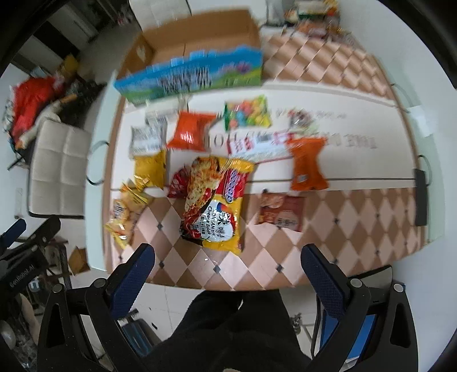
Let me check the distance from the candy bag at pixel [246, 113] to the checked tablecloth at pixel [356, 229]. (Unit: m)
about 0.317 m
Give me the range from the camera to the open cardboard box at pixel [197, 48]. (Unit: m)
about 0.369 m
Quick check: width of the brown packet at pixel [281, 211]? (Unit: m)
about 0.077 m
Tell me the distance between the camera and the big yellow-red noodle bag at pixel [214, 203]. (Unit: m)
about 0.272 m
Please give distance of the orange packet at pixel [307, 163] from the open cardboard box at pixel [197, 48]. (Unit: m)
about 0.431 m
